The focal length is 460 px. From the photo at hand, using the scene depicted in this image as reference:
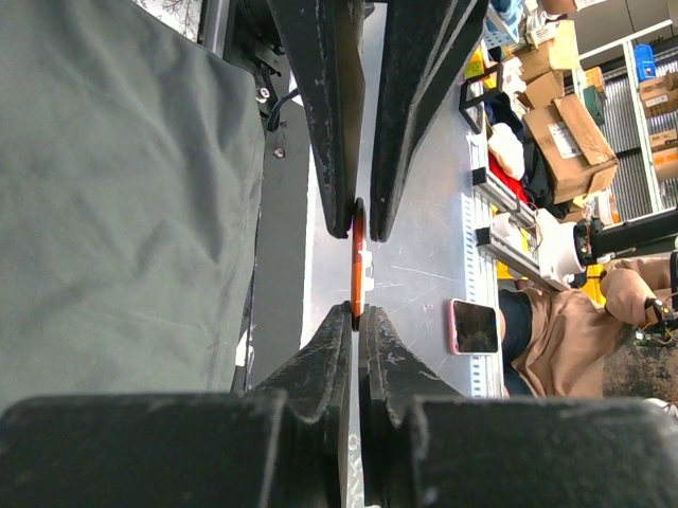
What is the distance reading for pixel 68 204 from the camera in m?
0.288

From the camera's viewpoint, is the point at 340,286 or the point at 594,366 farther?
the point at 594,366

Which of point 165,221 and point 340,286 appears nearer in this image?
point 165,221

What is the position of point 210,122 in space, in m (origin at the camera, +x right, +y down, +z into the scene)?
(-0.102, -0.105, 0.371)

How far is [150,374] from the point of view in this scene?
30.6 cm

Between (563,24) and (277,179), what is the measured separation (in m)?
3.284

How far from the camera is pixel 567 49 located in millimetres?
2933

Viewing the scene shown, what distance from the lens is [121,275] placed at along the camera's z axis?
305 millimetres

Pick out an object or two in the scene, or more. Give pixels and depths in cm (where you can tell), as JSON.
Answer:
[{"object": "thin orange disc", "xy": [356, 265]}, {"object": "shirt", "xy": [75, 191], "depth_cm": 29.2}]

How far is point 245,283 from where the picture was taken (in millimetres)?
373

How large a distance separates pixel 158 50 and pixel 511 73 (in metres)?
2.831

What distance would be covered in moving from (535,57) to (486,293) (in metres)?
2.774

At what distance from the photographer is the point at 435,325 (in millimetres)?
595

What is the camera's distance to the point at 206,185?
361 mm

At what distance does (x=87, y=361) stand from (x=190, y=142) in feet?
0.569

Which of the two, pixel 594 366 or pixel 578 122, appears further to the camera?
pixel 578 122

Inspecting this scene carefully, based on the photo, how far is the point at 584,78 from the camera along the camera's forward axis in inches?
143.17

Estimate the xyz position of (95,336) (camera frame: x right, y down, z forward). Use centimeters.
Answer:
(-14.9, 5.0, 28.7)
